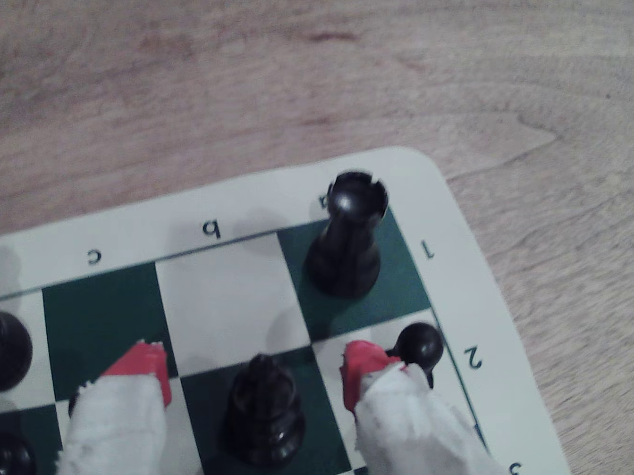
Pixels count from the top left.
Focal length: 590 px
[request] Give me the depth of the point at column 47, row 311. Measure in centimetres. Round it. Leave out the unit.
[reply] 16
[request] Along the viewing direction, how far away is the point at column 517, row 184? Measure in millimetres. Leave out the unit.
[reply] 196
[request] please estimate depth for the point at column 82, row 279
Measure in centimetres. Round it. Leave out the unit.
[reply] 16
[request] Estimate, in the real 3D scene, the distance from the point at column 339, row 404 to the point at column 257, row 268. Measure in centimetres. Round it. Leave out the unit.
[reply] 5
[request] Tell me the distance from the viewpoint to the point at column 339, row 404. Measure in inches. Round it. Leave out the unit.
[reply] 6
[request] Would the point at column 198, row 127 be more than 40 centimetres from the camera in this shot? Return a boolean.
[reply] False
